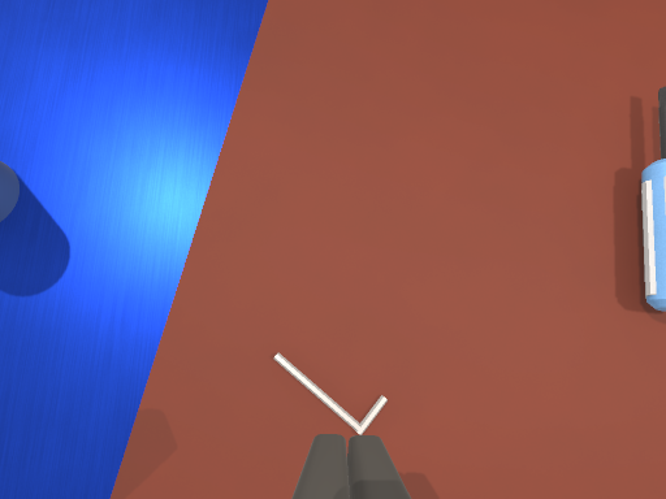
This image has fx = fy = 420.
**Question:** How far away is the hex key seen at (329, 400) from the hand's fingertips? Use a full sentence.
**Answer:** The separation between the fingertips and the hex key seen at (329, 400) measures 7 cm.

**Question:** Determine whether the gripper is lined up with the point at (414, 456) to a tolerance of 4 cm. True or false?
**Answer:** false

**Question:** Tell me how much farther the gripper must advance to line up with the point at (414, 456). Use a full sentence.
**Answer:** Along where the gripper points, the separation between its tips and the point at (414, 456) is 6 cm.

**Question:** Are my fingertips within 17 cm of the point at (47, 47)? True or false?
**Answer:** false

